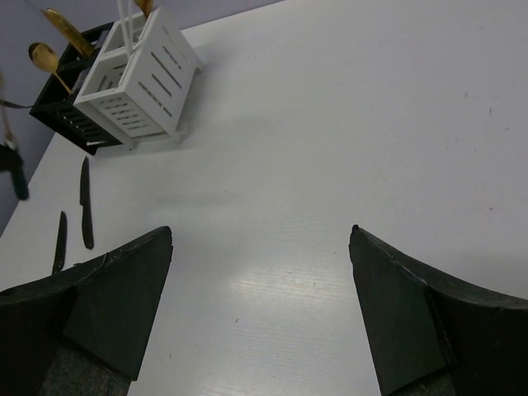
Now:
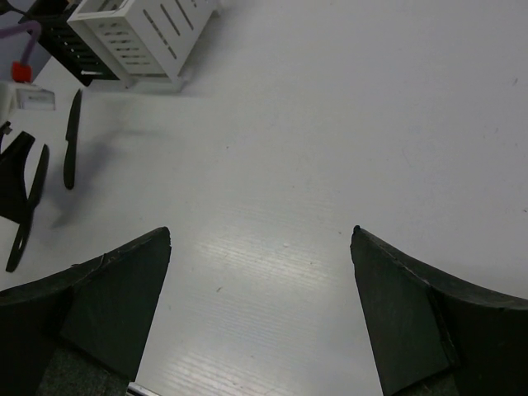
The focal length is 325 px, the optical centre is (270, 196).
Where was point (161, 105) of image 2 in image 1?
[162, 160]
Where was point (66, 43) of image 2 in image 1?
[71, 122]
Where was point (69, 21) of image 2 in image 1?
[75, 104]
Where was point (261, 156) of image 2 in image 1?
[257, 194]
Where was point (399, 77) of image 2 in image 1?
[367, 106]
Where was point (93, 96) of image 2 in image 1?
[100, 163]
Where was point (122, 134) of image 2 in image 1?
[131, 191]
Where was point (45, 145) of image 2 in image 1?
[62, 212]
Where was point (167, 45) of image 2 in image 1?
[162, 106]
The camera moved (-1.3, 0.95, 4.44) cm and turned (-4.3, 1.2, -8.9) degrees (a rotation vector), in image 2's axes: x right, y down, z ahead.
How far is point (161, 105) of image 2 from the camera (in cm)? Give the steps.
Match in image 1: (162, 160)
Lens distortion: small
Without the rotation = (162, 160) rotated by (4.3, -1.2, 8.9) degrees = (162, 118)
Parallax in y = 118 − 105 = 13 px
Pixels from centre = 118 − 196 = -78 px
Depth = (focal length × move down − pixels from centre × move ahead) / parallax = (325 × 0.95 − (-78) × 4.44) / 13 = (308.75 − (-346.32)) / 13 = 655.07 / 13 = 50.4 cm
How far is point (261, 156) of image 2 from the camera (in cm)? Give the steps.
Match in image 1: (257, 194)
Lens distortion: small
Without the rotation = (257, 194) rotated by (4.3, -1.2, 8.9) degrees = (253, 167)
Parallax in y = 167 − 156 = 11 px
Pixels from centre = 167 − 196 = -29 px
Depth = (focal length × move down − pixels from centre × move ahead) / parallax = (325 × 0.95 − (-29) × 4.44) / 11 = (308.75 − (-128.76)) / 11 = 437.51 / 11 = 39.8 cm
